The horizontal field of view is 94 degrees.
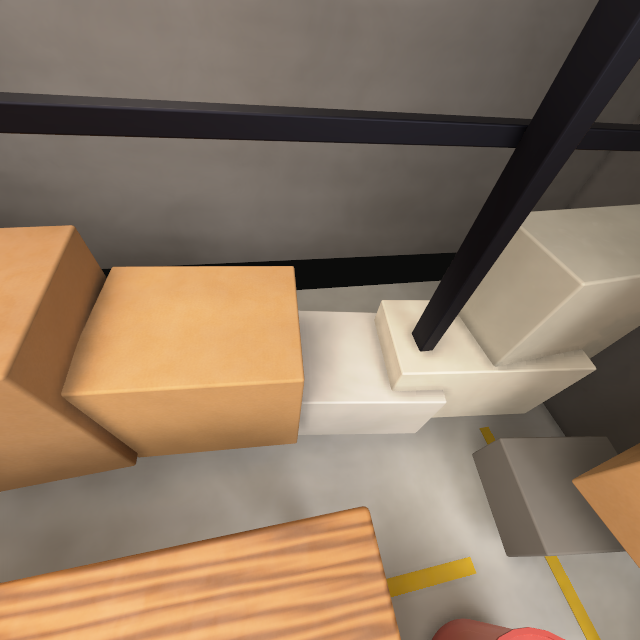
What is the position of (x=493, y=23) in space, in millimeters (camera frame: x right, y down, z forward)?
(759, -1298, 1309)

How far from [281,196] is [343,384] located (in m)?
1.227

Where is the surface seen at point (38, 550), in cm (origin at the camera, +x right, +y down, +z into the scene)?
(-98.2, 80.4, 104.3)

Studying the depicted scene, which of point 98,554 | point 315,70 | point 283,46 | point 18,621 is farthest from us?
point 315,70

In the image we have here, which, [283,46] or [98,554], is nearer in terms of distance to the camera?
[98,554]

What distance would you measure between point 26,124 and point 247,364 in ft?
1.798

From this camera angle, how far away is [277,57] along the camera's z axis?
1.264 meters

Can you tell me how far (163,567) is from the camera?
0.510m

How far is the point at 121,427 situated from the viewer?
0.812 m

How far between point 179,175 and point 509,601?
2.314m

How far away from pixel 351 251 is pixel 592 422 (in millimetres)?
1617

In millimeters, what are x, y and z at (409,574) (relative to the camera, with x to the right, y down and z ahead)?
(328, 933, 1096)

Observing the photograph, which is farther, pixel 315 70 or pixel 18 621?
pixel 315 70

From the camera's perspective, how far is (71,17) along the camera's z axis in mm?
1075

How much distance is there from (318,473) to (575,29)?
232.6 cm

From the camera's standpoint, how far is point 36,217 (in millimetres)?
1588

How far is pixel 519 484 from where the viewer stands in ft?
3.350

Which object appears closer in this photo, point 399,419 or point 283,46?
point 399,419

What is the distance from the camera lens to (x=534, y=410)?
1.570 metres

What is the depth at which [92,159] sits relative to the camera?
142.9cm

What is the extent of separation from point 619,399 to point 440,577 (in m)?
1.024

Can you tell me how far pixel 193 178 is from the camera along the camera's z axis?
158.1cm

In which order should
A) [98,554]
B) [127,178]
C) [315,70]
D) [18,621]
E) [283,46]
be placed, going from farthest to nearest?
[127,178] → [315,70] → [283,46] → [98,554] → [18,621]
